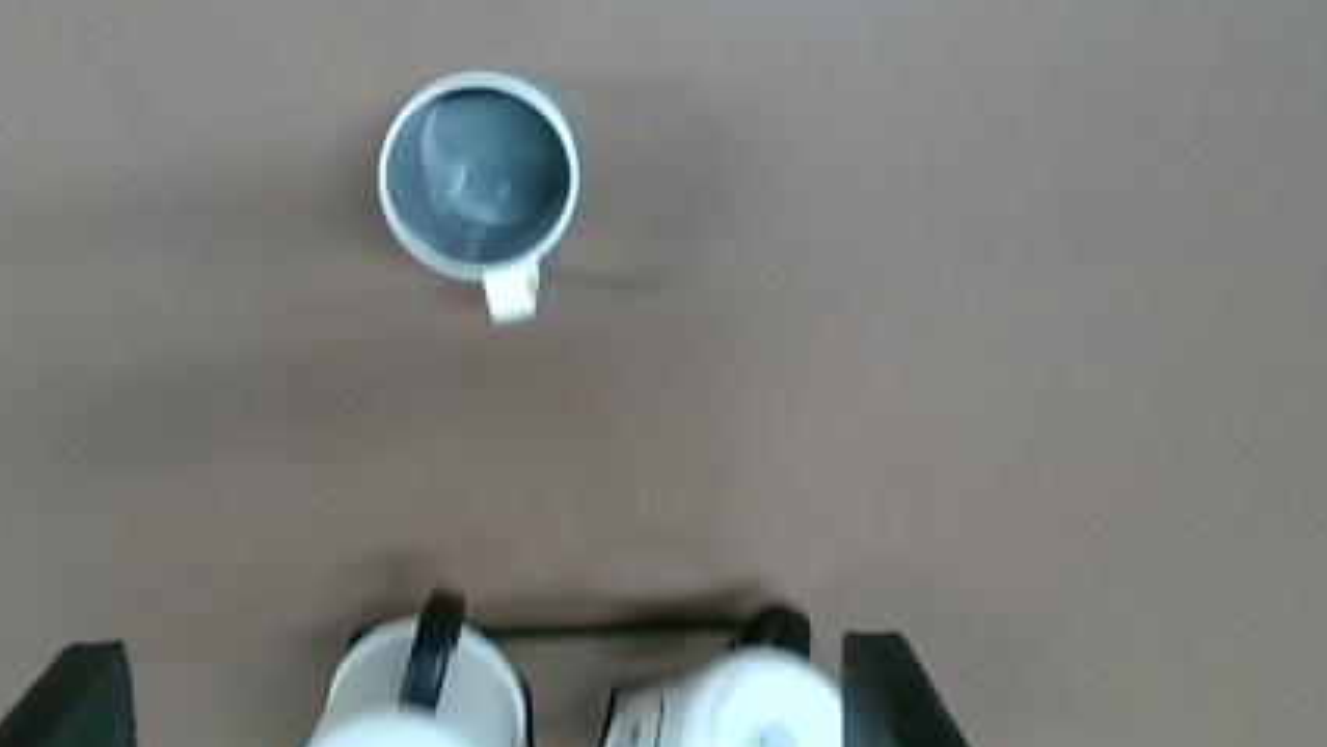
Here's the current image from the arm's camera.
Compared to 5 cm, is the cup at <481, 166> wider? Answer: yes
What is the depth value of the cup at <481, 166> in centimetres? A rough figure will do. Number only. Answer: 58
